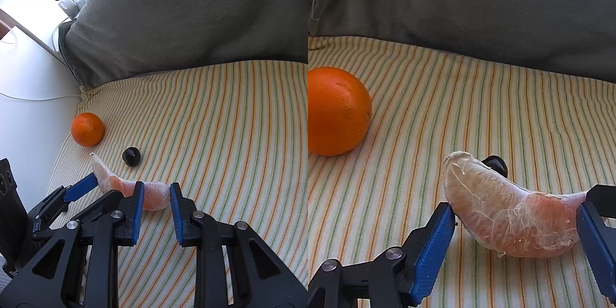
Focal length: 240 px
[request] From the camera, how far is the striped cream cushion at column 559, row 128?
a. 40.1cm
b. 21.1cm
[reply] b. 21.1cm
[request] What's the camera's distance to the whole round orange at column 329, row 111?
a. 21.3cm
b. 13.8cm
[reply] b. 13.8cm
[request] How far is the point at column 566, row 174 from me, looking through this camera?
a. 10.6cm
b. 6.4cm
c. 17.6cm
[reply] c. 17.6cm
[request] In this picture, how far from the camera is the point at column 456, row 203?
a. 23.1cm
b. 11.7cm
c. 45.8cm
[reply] b. 11.7cm
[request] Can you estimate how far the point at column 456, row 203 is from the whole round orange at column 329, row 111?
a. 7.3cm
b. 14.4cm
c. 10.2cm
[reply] c. 10.2cm
